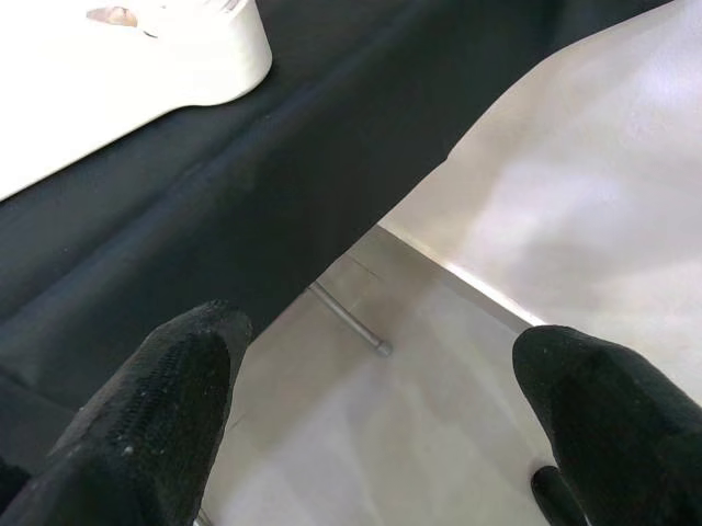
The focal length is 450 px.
Compute the depth of point (23, 389) in camera coordinates. -> ~22.2 centimetres
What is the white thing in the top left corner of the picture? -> It is a smooth white object with a rounded end, only partly in view, so I can't tell exactly what it is.
Does the gap between the lens and point (304, 367) exceed 60 centimetres? True or false? -> true
What's the camera's distance to the point at (349, 320)? -> ~89.6 centimetres
Less than 56 centimetres between the lens and point (415, 300)? True or false? -> false
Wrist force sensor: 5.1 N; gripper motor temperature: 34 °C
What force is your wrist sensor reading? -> 5.1 N
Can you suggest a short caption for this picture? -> A robot's dark gripper fingers hover beside a black-draped surface above a pale floor.
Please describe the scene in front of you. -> I'm looking down past my two dark gripper fingers at a pale, shiny floor. Black material runs diagonally across the upper left with a white object on it, and a thin metal leg or rod pokes out from underneath. A glossy, light-coloured surface fills the upper right.
